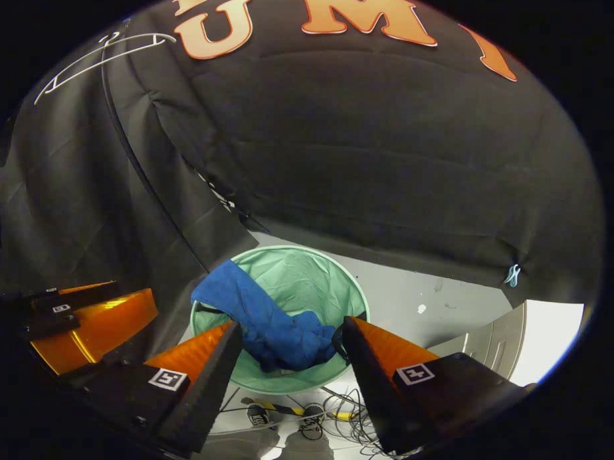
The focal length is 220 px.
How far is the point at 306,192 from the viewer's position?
2.880 ft

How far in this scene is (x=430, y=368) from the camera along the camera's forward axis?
0.066 metres

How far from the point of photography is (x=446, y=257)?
943 millimetres

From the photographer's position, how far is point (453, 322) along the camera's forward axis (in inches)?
26.34

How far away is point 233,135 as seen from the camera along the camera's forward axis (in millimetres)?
702

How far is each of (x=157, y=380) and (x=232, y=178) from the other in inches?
38.32

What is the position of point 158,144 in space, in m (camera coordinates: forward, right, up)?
(0.683, -0.618, 0.426)

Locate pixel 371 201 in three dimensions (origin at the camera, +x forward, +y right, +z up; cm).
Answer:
(81.8, 25.9, 12.9)

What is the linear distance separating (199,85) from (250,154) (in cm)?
37.5

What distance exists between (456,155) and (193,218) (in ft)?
3.793

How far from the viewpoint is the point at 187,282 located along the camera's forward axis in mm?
1042

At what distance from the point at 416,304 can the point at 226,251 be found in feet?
3.440

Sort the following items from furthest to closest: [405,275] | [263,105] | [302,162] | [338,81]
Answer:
[405,275], [302,162], [263,105], [338,81]

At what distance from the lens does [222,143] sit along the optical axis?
2.439ft

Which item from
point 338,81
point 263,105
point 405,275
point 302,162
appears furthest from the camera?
point 405,275

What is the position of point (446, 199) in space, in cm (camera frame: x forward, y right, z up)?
(68.3, 53.3, 13.3)

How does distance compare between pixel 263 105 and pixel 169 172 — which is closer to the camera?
pixel 263 105

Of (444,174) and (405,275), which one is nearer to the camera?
(444,174)

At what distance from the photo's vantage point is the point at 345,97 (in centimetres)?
49.3

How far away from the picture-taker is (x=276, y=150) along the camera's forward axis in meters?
0.727

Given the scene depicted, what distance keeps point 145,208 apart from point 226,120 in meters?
0.569

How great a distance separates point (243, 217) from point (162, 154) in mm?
593

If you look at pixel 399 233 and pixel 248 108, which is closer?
pixel 248 108
